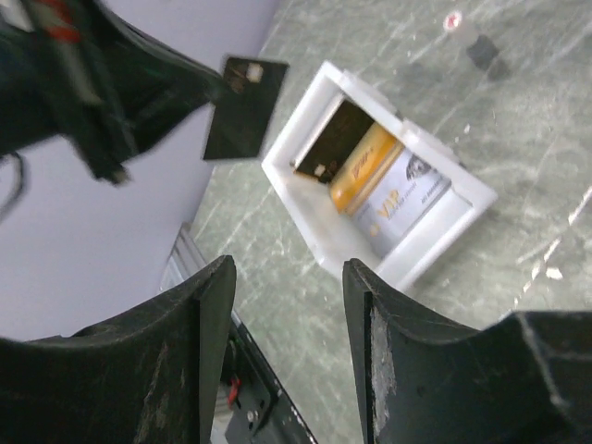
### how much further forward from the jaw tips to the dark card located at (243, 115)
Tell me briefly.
0.143m along the approach axis.

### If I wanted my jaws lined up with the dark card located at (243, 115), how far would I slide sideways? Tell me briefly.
It comes to 0.040m to the left.

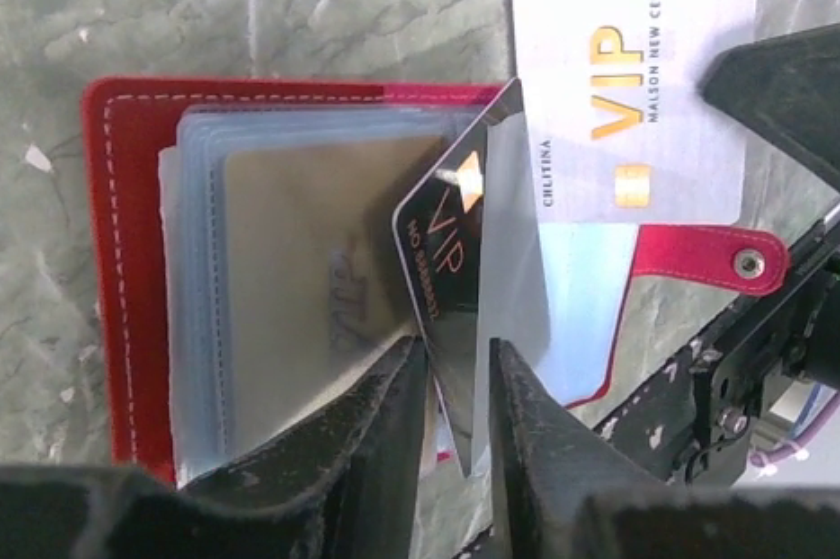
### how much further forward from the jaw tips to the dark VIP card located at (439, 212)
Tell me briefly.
0.022m along the approach axis.

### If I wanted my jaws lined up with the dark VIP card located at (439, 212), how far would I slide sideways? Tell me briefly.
It comes to 0.011m to the left.

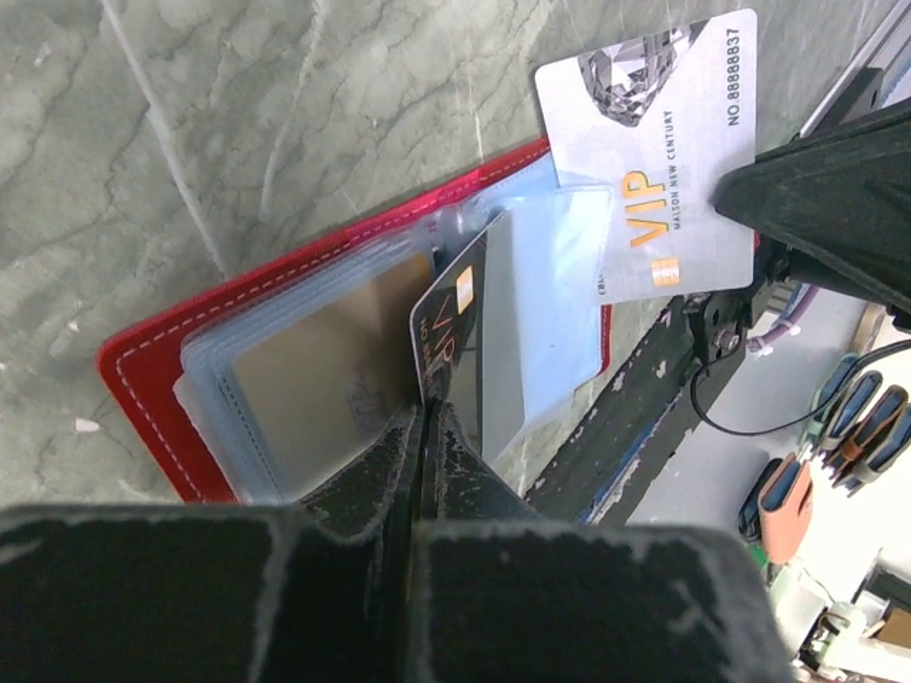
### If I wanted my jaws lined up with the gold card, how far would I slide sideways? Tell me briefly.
It comes to 0.032m to the left.

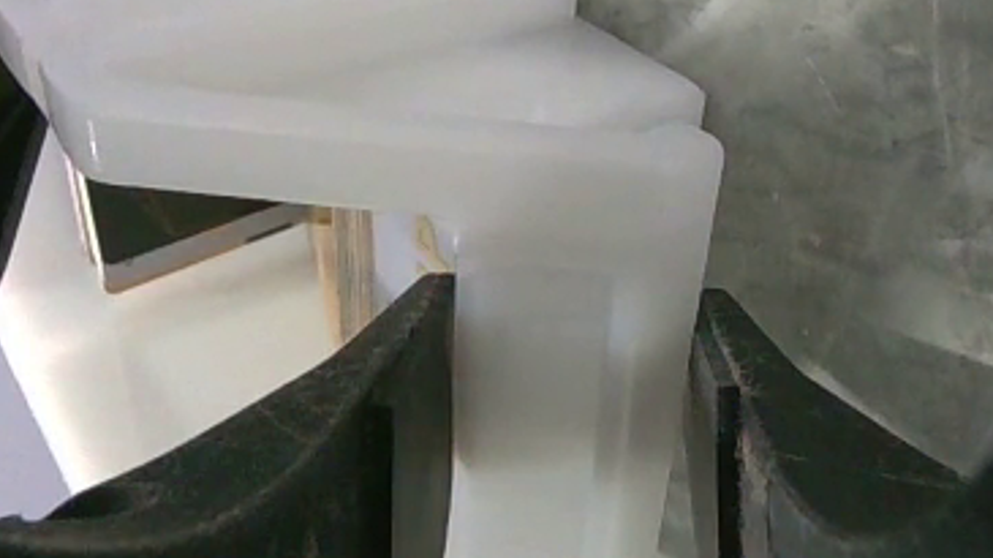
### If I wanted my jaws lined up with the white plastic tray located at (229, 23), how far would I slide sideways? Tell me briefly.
It comes to 0.046m to the left.

